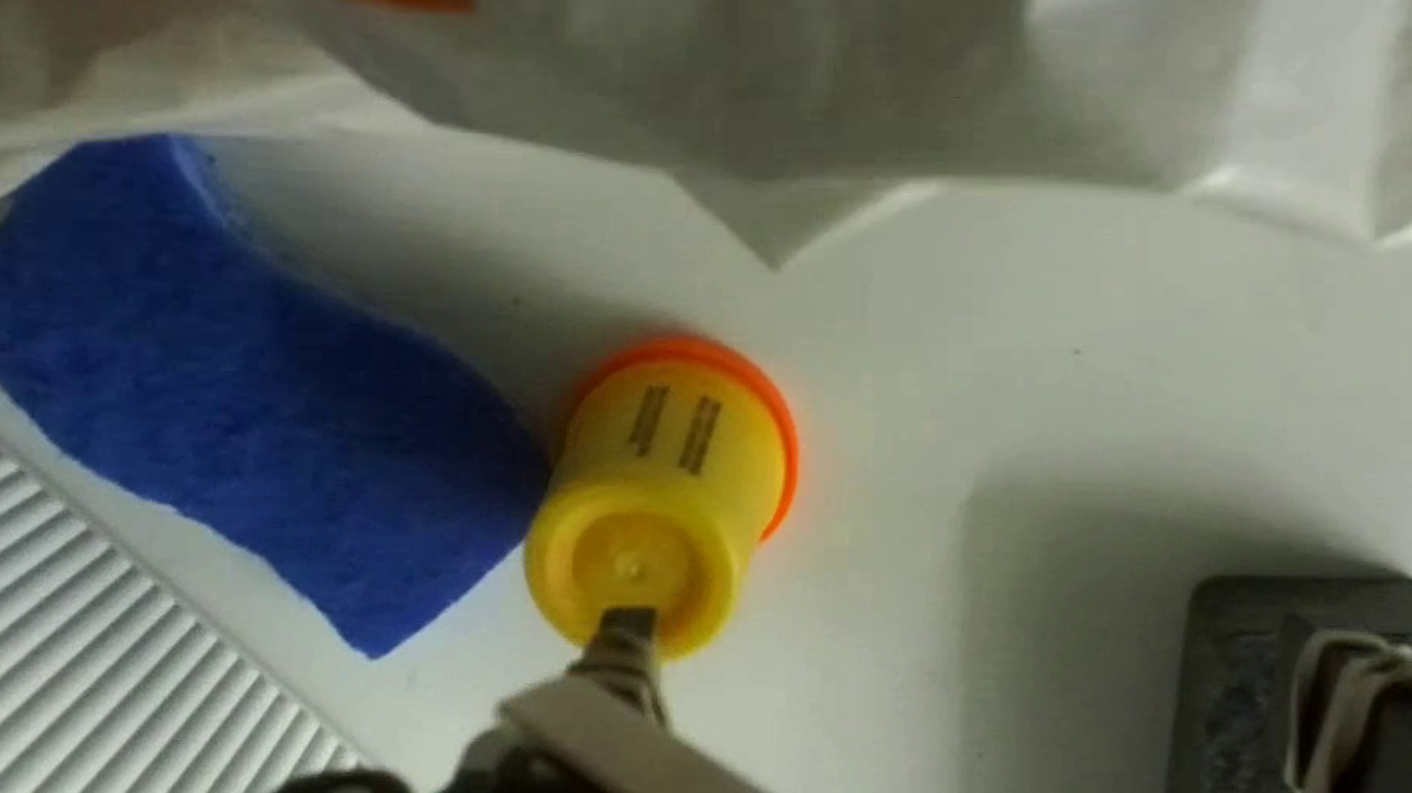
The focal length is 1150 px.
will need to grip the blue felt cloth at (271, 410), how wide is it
5.5 centimetres.
